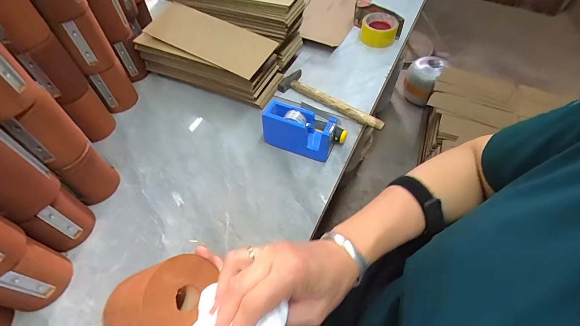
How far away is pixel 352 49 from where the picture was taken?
740 mm

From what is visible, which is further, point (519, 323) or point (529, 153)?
point (529, 153)

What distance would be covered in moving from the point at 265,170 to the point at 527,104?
1.245 metres

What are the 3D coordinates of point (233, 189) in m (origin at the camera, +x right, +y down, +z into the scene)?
(-0.100, 0.047, 0.522)

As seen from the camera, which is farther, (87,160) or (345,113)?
(345,113)

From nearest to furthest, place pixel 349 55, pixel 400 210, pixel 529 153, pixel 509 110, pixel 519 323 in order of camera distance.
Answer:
pixel 519 323 < pixel 529 153 < pixel 400 210 < pixel 349 55 < pixel 509 110

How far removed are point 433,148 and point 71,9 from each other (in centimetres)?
119.0

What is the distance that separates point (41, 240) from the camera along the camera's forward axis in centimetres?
40.5

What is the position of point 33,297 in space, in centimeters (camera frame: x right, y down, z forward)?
(-33.7, 17.6, 38.5)

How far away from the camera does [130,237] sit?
0.470 m

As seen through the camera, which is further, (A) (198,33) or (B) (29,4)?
(A) (198,33)

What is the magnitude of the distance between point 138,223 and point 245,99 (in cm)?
31.6

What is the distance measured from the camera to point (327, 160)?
0.544 metres

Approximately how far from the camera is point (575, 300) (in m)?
0.165

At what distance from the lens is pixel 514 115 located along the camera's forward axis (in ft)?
3.853

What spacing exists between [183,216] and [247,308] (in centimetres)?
29.1

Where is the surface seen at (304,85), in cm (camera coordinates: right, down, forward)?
(3.1, -17.2, 65.1)

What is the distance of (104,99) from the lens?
1.968 feet

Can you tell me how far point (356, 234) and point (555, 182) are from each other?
0.167 metres

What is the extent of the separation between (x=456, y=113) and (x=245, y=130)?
3.188ft

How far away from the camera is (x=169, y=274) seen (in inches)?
10.28

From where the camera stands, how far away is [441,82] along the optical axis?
125.1 cm

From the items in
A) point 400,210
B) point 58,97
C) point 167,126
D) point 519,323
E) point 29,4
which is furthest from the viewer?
point 167,126
